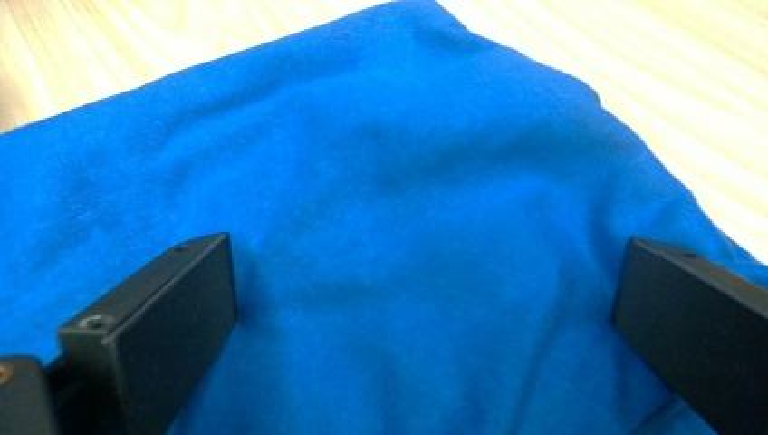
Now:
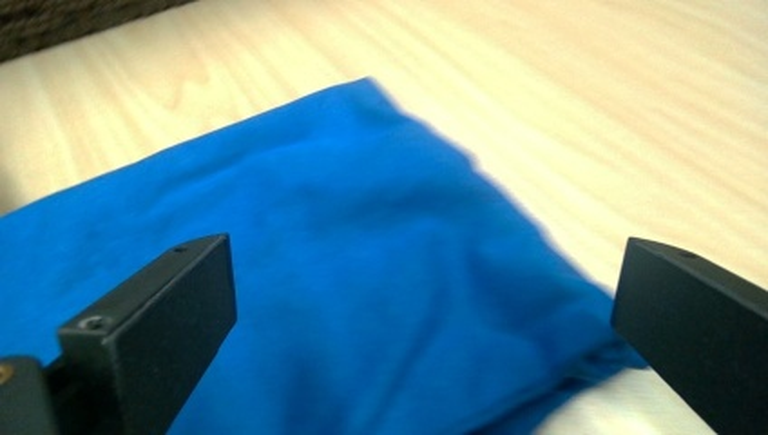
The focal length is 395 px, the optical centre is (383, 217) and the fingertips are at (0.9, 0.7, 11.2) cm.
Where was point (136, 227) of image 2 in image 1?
[139, 173]
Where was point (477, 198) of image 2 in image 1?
[600, 147]
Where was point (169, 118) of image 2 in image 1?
[170, 39]
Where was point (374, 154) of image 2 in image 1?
[451, 86]
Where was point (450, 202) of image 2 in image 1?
[557, 149]
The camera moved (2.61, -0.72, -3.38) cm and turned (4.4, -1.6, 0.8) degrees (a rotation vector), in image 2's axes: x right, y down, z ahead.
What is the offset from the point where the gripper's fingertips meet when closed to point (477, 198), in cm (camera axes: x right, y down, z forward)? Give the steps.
Same point in image 1: (600, 147)
Lens distortion: small
Without the rotation = (600, 147) rotated by (-4.4, 1.6, -0.8) degrees = (611, 174)
Parallax in x = 611 - 477 = 134 px
Pixels from centre = 611 - 383 = 228 px
Depth = (focal length * move right - pixels from centre * move ahead) / parallax = (395 * 2.61 - 228 * (-3.38)) / 134 = (1030.95 - (-770.64)) / 134 = 1801.59 / 134 = 13.4 cm
Right of the camera = (x - centre x) * depth / focal length = (477 - 383) * 13.4 / 395 = 3.2 cm
Down from the camera = (y - centre y) * depth / focal length = (198 - 217) * 13.4 / 395 = -0.6 cm
From the fingertips = (right, down, depth) - fingertips = (3.2, -0.6, 13.4) - (0.9, 0.7, 11.2) = (2.3, -1.3, 2.2) cm
Would the fingertips close on that exact spot? no
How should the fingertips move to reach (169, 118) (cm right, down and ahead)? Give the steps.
Same point in image 1: (170, 39)
Lens distortion: small
Without the rotation = (170, 39) rotated by (-4.4, 1.6, -0.8) degrees = (188, 79)
Parallax in y = 79 - 118 = -39 px
Pixels from centre = 79 - 217 = -138 px
Depth = (focal length * move down - pixels from centre * move ahead) / parallax = (395 * (-0.72) - (-138) * (-3.38)) / (-39) = (-284.4 - 466.44) / (-39) = -750.84 / (-39) = 19.3 cm
Right of the camera = (x - centre x) * depth / focal length = (169 - 383) * 19.3 / 395 = -10.5 cm
Down from the camera = (y - centre y) * depth / focal length = (118 - 217) * 19.3 / 395 = -4.8 cm
From the fingertips = (right, down, depth) - fingertips = (-10.5, -4.8, 19.3) - (0.9, 0.7, 11.2) = (-11.4, -5.5, 8.1) cm
Would the fingertips close on that exact spot? no
